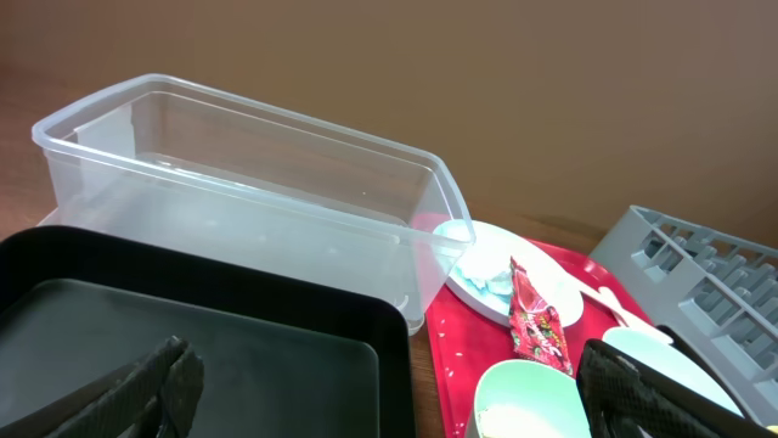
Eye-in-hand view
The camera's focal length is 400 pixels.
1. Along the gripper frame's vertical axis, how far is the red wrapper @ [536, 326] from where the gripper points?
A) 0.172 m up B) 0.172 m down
B
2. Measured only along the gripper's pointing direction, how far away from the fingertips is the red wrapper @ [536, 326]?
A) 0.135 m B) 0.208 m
B
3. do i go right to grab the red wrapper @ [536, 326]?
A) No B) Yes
B
